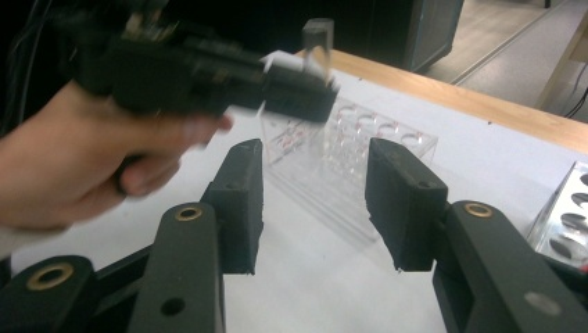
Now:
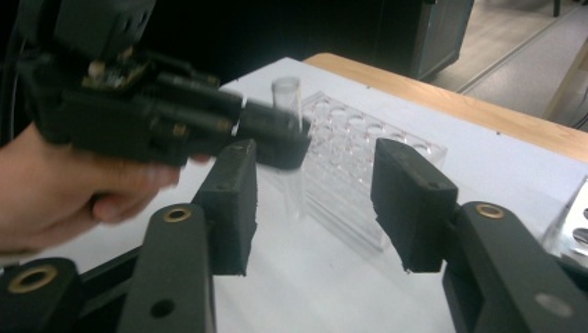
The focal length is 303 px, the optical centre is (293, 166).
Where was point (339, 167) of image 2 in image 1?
[330, 158]
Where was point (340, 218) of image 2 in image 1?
[333, 210]
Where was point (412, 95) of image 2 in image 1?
[404, 86]
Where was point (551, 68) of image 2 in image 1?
[542, 59]
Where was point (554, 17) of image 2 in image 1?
[545, 8]
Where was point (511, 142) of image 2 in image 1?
[502, 131]
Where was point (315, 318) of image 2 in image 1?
[309, 309]
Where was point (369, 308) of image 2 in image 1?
[362, 298]
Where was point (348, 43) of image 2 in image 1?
[341, 36]
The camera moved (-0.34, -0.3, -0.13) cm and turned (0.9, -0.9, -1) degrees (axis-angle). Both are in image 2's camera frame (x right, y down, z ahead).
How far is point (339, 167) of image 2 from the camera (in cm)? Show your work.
In image 1: (330, 158)
Lens distortion: small
Without the rotation = (330, 158) rotated by (-0.9, 0.9, 1) degrees = (335, 163)
Shift in x = 335 − 339 = -4 px, too small to triangulate
Depth ≈ 26.3 cm
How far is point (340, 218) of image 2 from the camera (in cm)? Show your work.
In image 1: (333, 210)
Lens distortion: small
Without the rotation = (333, 210) rotated by (-0.9, 0.9, 1) degrees = (337, 216)
Shift in x = 337 − 340 = -3 px, too small to triangulate
Depth ≈ 30.4 cm
